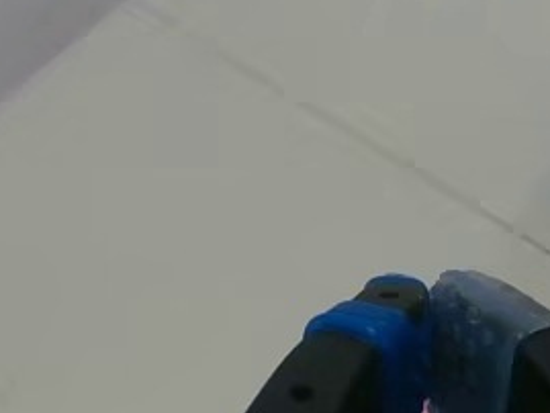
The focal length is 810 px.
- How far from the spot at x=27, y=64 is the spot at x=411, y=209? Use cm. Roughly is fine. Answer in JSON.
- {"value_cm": 43}
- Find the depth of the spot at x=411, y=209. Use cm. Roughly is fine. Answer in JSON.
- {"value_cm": 36}
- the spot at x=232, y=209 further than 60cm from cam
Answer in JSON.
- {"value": false}
